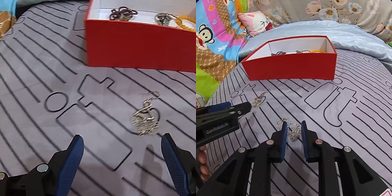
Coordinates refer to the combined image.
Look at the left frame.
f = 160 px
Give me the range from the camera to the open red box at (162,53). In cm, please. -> 16.6 centimetres.
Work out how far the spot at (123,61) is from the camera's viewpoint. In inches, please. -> 7.3 inches.
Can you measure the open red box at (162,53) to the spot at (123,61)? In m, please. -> 0.048 metres.
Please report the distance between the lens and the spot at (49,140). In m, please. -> 0.143 metres.
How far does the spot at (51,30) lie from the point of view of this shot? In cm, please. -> 24.5 centimetres.
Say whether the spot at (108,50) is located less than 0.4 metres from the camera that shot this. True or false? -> True.
